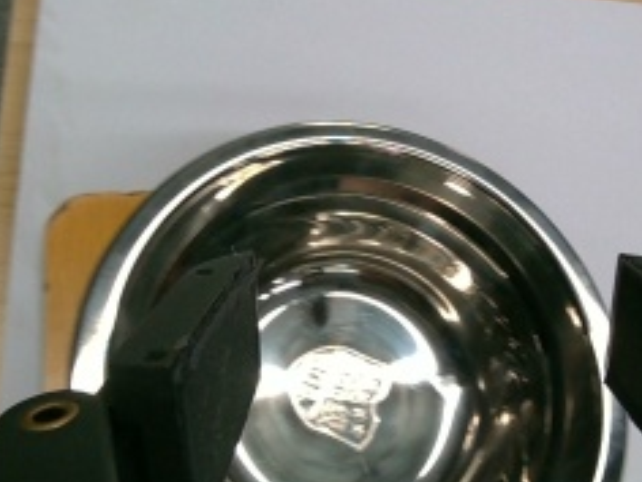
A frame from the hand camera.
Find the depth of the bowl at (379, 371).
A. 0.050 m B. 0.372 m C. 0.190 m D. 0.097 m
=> C. 0.190 m
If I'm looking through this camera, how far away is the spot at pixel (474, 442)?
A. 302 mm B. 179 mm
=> B. 179 mm
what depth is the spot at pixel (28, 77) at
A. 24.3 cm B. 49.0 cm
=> A. 24.3 cm
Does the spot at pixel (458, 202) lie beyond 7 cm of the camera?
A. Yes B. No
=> A. Yes
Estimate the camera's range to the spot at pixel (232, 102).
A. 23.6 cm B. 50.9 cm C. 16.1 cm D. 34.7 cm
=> A. 23.6 cm
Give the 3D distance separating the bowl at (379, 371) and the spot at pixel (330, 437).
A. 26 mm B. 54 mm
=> A. 26 mm
